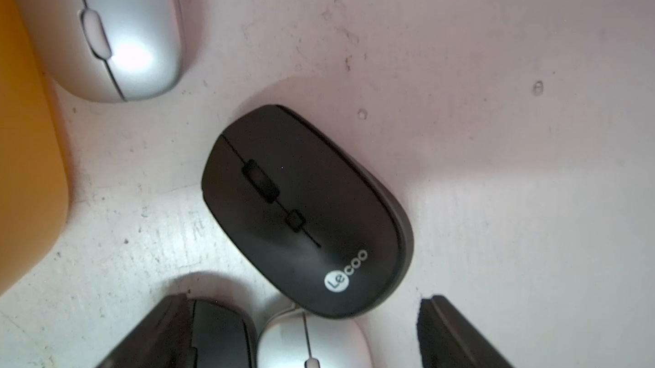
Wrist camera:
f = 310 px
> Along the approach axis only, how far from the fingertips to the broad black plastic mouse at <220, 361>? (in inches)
0.8 in
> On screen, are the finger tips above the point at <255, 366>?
Yes
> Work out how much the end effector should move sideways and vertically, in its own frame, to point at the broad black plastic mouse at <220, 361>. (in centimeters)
Left 4.2 cm and down 6.0 cm
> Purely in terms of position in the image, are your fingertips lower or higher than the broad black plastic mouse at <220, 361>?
Higher
